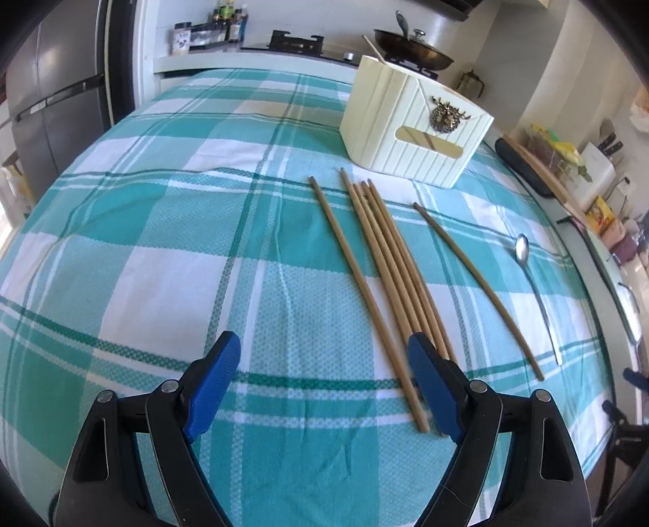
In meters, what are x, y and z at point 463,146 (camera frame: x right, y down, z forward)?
(0.172, -0.148, 0.243)

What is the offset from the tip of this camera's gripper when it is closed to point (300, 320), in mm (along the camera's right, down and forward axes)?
(-13, -3, 19)

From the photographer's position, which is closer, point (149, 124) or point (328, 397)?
point (328, 397)

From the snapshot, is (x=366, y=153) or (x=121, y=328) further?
(x=366, y=153)

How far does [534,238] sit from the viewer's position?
1.031 ft

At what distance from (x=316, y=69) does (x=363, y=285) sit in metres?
0.635

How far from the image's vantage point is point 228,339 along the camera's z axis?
102 millimetres

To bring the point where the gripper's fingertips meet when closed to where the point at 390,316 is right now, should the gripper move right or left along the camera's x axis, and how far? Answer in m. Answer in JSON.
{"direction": "right", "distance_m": 0.047}

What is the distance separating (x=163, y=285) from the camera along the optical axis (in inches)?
5.45

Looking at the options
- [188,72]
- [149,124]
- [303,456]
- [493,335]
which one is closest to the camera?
[303,456]

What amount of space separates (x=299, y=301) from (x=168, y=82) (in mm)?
793

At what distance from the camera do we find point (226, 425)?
0.103 meters

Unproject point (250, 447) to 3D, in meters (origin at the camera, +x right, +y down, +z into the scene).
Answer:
(-0.036, 0.090, 0.099)

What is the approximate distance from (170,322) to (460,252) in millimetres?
248

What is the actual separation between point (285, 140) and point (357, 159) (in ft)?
0.301

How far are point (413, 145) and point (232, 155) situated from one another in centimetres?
20.0

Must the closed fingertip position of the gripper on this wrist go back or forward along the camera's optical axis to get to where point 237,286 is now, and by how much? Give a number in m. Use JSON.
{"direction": "forward", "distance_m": 0.022}

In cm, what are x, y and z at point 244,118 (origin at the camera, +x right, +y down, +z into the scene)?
(-11.0, -21.3, 29.7)

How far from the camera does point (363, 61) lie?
0.232 metres

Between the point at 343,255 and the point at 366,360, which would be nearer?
the point at 366,360

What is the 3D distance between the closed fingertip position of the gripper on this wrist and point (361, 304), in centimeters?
4.6

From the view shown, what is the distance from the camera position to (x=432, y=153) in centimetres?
25.4

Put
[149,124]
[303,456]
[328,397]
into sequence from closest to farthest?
[303,456]
[328,397]
[149,124]

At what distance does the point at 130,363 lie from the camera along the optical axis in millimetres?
104

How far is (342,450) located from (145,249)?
183 mm

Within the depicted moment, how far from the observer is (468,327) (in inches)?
6.80

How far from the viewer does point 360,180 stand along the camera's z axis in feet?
0.839
